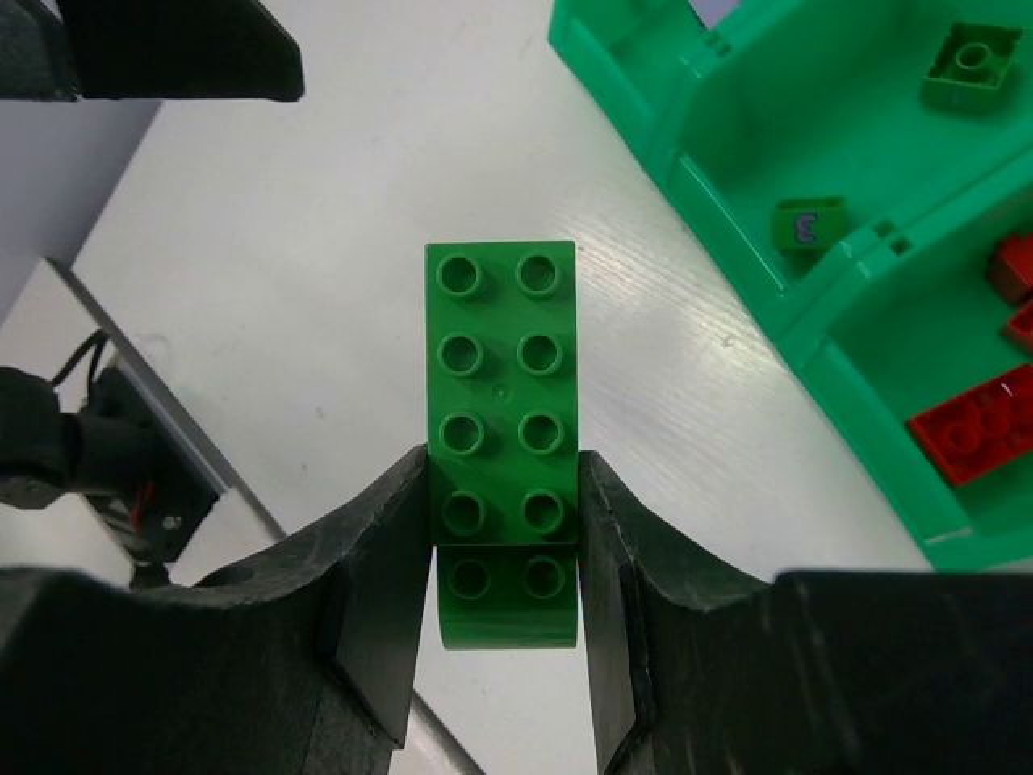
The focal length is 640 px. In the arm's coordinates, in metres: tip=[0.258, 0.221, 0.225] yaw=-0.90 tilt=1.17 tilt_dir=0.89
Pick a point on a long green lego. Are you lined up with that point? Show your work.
Long green lego: pixel (501, 297)
Spot straight below the gripper: (506, 462)
Gap right in the picture ~ 0.015 m
Gap up in the picture ~ 0.028 m
Picture right, in the arm's axes = (cos(yaw), sin(yaw)) = (cos(-0.90), sin(-0.90)) = (0.622, -0.783)
Picture up, in the arm's axes = (-sin(yaw), cos(yaw)) = (0.783, 0.622)
Move = gap right * picture right + gap up * picture up = 0.015 * (0.622, -0.783) + 0.028 * (0.783, 0.622) = (0.031, 0.006) m
Target = tip + move = (0.258, 0.221) + (0.031, 0.006) = (0.289, 0.227) m
Length of the move = sqrt(0.031**2 + 0.006**2) = 0.032 m
Lined up (within 0.02 m)? 0.032 >= 0.02, so no
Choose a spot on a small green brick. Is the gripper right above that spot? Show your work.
Small green brick: pixel (812, 222)
Spot straight below the gripper: (506, 462)
Gap right in the picture ~ 0.068 m
Gap up in the picture ~ 0.126 m
Picture right, in the arm's axes = (cos(yaw), sin(yaw)) = (cos(-0.90), sin(-0.90)) = (0.622, -0.783)
Picture up, in the arm's axes = (-sin(yaw), cos(yaw)) = (0.783, 0.622)
Move = gap right * picture right + gap up * picture up = 0.068 * (0.622, -0.783) + 0.126 * (0.783, 0.622) = (0.141, 0.025) m
Target = tip + move = (0.258, 0.221) + (0.141, 0.025) = (0.399, 0.246) m
Length of the move = sqrt(0.141**2 + 0.025**2) = 0.143 m
Lined up (within 0.02 m)? 0.143 >= 0.02, so no
